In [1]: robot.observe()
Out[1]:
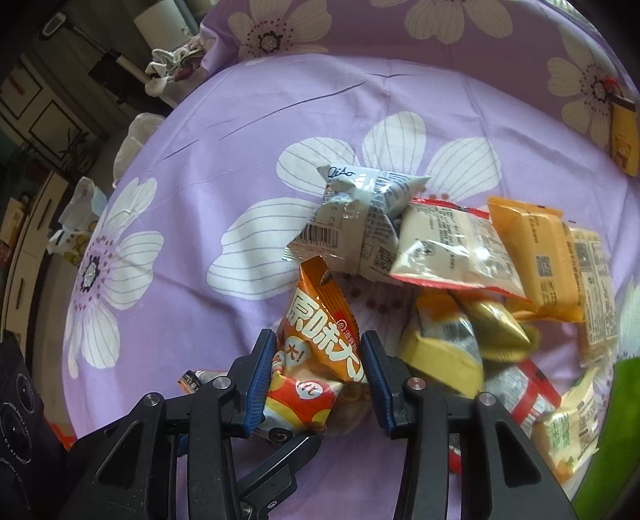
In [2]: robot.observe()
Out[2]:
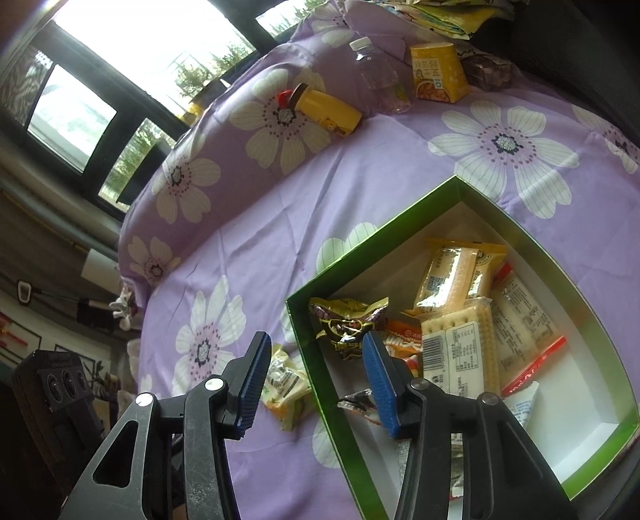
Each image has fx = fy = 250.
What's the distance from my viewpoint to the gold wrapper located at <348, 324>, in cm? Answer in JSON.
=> {"estimate_cm": 21.0}
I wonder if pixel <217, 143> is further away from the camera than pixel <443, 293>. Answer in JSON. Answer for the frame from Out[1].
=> {"estimate": true}
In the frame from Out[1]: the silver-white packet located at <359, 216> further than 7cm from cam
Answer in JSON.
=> {"estimate": true}
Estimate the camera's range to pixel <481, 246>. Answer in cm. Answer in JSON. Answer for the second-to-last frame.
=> {"estimate_cm": 10.9}
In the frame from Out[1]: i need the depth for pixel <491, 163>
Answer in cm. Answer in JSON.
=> {"estimate_cm": 16.2}
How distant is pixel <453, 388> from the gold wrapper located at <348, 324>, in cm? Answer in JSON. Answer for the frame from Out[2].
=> {"estimate_cm": 10.5}
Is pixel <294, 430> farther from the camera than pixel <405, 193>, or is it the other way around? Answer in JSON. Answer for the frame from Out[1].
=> {"estimate": "pixel <405, 193>"}
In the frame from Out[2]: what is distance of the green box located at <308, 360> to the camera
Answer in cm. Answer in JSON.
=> {"estimate_cm": 19.5}
